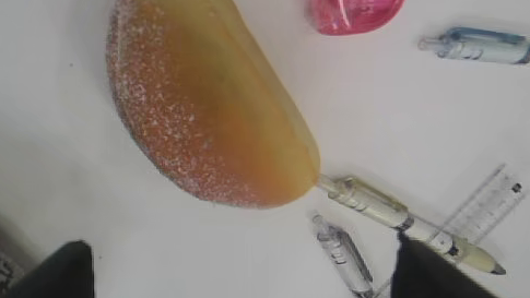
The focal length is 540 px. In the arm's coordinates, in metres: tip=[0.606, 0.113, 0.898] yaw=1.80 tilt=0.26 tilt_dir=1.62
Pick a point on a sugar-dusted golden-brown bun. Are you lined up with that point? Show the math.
Sugar-dusted golden-brown bun: at (205, 107)
Going straight down, the gripper lands at: (189, 145)
Error right in the picture ≈ 0.007 m
Error up in the picture ≈ 0.014 m
Picture right, in the arm's axes = (cos(yaw), sin(yaw)) = (cos(1.80), sin(1.80)) = (-0.227, 0.974)
Picture up, in the arm's axes = (-sin(yaw), cos(yaw)) = (-0.974, -0.227)
Move = error right · picture right + error up · picture up = 0.007 · (-0.227, 0.974) + 0.014 · (-0.974, -0.227) = (-0.015, 0.004) m
Target = tip + move = (0.606, 0.113) + (-0.015, 0.004) = (0.591, 0.117) m
Length of the move = √((-0.015)² + 0.004²) = 0.016 m
Lined up (within 0.02 m)? 0.016 < 0.02, so yes
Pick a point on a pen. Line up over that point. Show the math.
Pen: at (463, 42)
Going straight down, the gripper lands at: (189, 145)
Error right in the picture ≈ 0.144 m
Error up in the picture ≈ 0.016 m
Picture right, in the arm's axes = (cos(yaw), sin(yaw)) = (cos(1.80), sin(1.80)) = (-0.227, 0.974)
Picture up, in the arm's axes = (-sin(yaw), cos(yaw)) = (-0.974, -0.227)
Move = error right · picture right + error up · picture up = 0.144 · (-0.227, 0.974) + 0.016 · (-0.974, -0.227) = (-0.048, 0.137) m
Target = tip + move = (0.606, 0.113) + (-0.048, 0.137) = (0.558, 0.250) m
Length of the move = √((-0.048)² + 0.137²) = 0.145 m
Already lined up (within 0.02 m)? 0.145 ≥ 0.02, so no
